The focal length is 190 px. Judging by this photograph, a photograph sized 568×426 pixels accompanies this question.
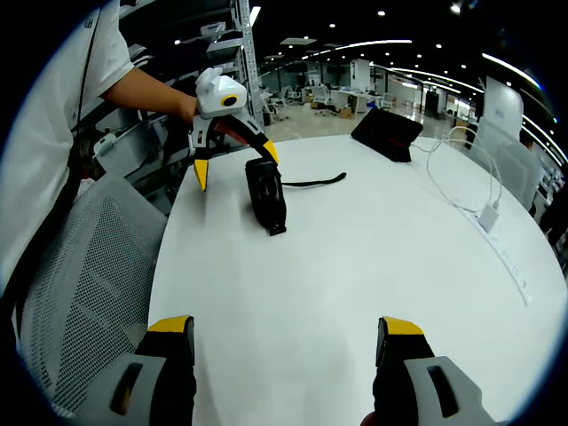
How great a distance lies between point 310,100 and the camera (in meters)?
4.26

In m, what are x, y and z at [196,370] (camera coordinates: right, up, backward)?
(-0.090, -0.145, -0.131)

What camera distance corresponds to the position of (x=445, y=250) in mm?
208

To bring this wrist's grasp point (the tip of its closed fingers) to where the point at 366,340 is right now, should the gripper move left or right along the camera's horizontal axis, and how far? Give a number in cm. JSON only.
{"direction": "right", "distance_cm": 7.5}

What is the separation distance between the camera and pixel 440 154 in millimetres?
489

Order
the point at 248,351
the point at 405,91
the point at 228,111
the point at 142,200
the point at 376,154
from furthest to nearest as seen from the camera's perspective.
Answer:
the point at 405,91
the point at 376,154
the point at 142,200
the point at 228,111
the point at 248,351

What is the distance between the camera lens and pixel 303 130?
3.07 meters

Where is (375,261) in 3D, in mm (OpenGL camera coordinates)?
(113, -45, -215)

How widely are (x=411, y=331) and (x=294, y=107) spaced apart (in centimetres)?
557.3

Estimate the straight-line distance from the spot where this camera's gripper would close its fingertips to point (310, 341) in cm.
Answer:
6.1

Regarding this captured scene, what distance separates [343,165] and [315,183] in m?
0.12

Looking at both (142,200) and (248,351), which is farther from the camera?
(142,200)

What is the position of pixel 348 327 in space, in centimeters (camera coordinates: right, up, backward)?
(6.2, -10.1, -16.1)

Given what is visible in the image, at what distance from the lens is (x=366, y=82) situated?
3.89 meters

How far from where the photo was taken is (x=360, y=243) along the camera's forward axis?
238 millimetres

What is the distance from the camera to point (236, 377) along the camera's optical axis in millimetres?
129

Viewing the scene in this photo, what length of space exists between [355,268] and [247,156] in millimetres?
418

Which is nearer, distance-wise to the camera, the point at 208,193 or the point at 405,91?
the point at 208,193

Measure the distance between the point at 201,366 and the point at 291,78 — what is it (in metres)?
6.00

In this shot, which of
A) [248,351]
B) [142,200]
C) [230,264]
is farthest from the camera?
[142,200]

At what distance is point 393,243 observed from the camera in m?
0.23

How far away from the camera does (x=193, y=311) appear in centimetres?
18.2

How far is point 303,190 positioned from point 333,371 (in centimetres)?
28.9

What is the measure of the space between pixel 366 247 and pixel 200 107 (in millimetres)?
330

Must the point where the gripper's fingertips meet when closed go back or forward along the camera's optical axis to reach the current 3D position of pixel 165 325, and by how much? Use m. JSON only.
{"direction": "back", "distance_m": 0.044}

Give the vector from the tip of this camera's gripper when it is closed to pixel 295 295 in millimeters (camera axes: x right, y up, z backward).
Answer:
(7, -14, -68)
